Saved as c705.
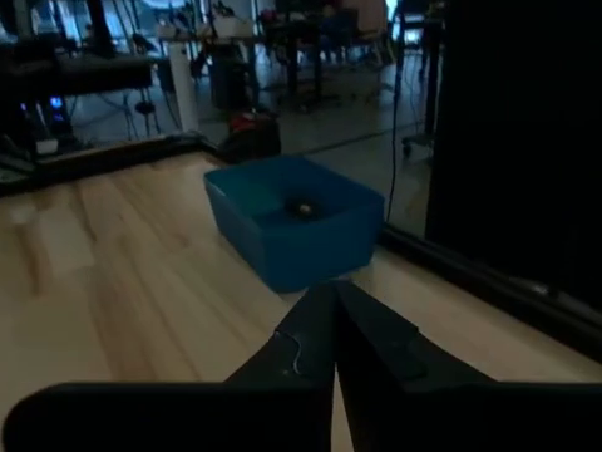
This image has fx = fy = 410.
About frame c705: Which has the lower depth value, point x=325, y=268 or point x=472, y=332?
point x=472, y=332

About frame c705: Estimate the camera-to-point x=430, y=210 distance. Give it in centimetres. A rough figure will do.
177 cm

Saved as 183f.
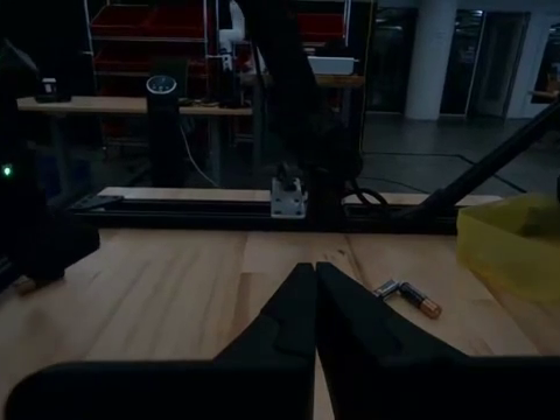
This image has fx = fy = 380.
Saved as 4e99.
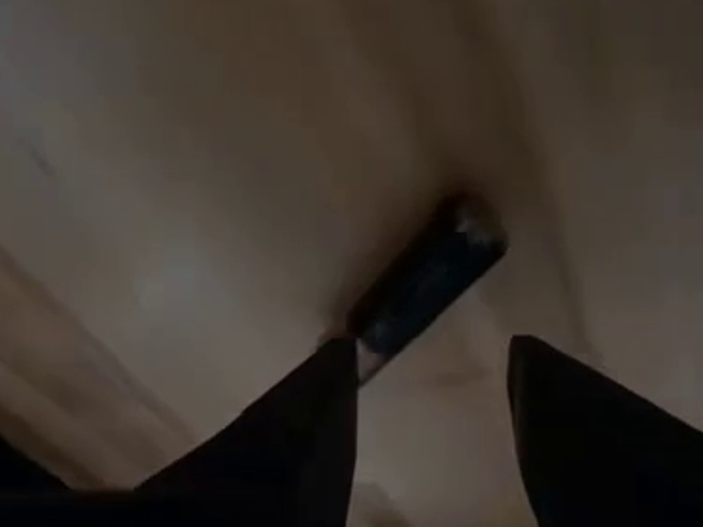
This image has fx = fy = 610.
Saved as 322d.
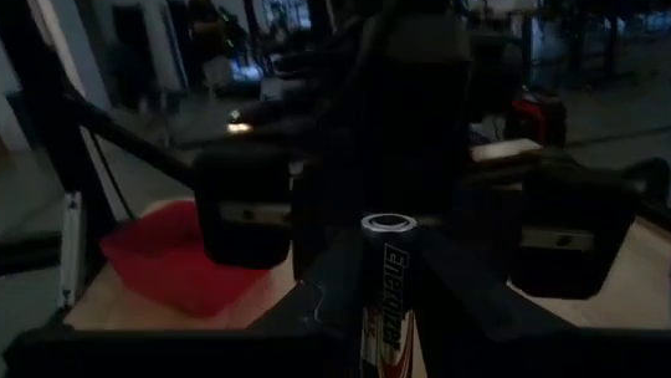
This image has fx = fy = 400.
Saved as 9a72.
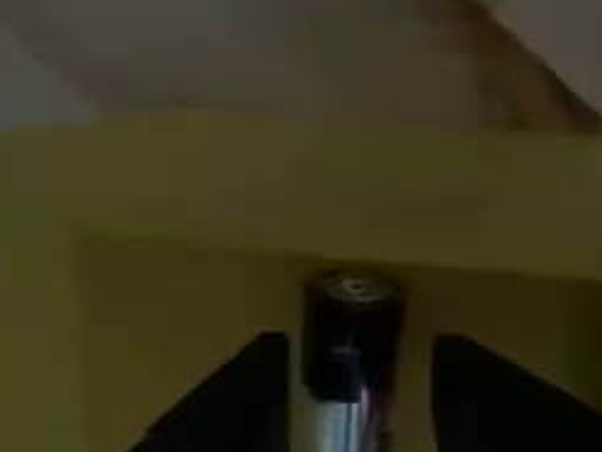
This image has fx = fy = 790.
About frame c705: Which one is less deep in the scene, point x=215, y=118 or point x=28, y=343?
point x=28, y=343

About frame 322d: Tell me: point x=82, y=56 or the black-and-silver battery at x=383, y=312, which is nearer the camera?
the black-and-silver battery at x=383, y=312

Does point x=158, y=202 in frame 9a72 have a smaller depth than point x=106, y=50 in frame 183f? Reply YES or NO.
YES

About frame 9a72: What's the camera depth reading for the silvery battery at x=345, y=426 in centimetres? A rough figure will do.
10 cm

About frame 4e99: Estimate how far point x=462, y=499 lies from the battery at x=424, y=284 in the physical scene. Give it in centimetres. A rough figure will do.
8 cm

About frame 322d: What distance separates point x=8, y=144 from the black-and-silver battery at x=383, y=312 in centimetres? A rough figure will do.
523 cm

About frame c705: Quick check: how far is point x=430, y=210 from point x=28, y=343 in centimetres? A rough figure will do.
166 cm

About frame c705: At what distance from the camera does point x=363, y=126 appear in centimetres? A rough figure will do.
402 cm

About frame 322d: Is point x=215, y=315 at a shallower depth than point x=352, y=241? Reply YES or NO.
NO

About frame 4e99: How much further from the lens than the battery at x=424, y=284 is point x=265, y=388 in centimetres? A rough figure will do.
4 cm

